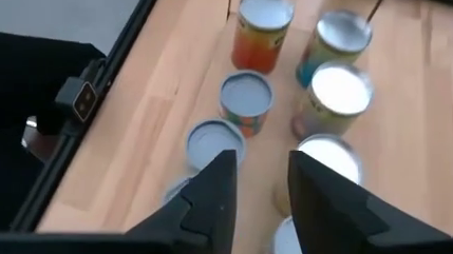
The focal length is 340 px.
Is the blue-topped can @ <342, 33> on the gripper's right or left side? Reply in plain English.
Measured against the claw, the blue-topped can @ <342, 33> lies right.
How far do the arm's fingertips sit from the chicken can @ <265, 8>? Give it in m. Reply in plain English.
Measured at the fingertips, my distance to the chicken can @ <265, 8> is 0.338 meters.
